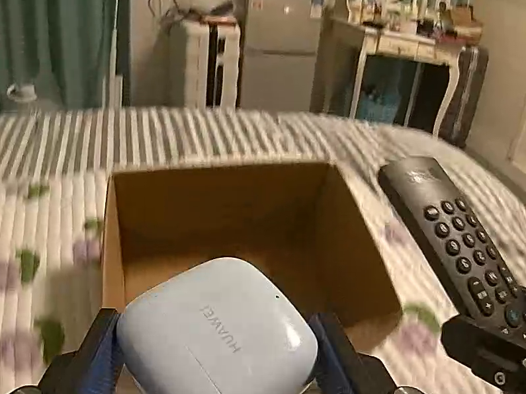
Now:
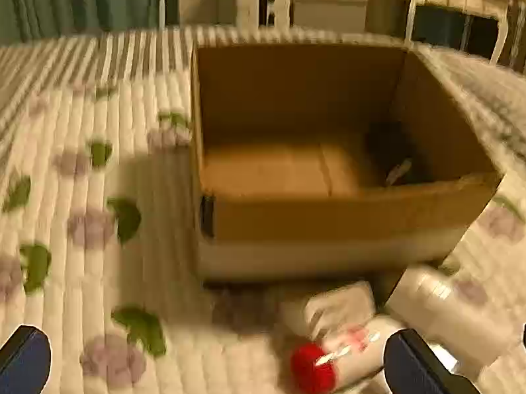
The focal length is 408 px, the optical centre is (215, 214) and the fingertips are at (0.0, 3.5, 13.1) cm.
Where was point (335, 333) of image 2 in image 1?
out of view
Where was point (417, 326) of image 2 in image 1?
out of view
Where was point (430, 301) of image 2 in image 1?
out of view
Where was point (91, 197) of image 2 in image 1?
[20, 314]
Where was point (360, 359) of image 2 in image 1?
out of view
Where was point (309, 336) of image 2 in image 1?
out of view
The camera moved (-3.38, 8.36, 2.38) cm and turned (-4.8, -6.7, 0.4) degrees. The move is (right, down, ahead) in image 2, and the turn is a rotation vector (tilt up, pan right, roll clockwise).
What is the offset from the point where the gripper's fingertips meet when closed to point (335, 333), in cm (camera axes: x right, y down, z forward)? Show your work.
Match in image 1: out of view, so can't triangulate
Depth ≈ 25.1 cm
Right of the camera ≈ 7.8 cm
Down from the camera ≈ 7.8 cm
From the fingertips = (right, down, depth) - fingertips = (7.8, 7.8, 25.1) - (0.0, 3.5, 13.1) = (7.8, 4.3, 12.0) cm
Would closing now pinch that exact spot? no
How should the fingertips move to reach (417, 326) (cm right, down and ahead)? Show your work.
Match in image 1: out of view, so can't triangulate
Depth ≈ 26.0 cm
Right of the camera ≈ 14.5 cm
Down from the camera ≈ 8.1 cm
From the fingertips = (right, down, depth) - fingertips = (14.5, 8.1, 26.0) - (0.0, 3.5, 13.1) = (14.5, 4.6, 12.9) cm
Would closing now pinch that exact spot? no
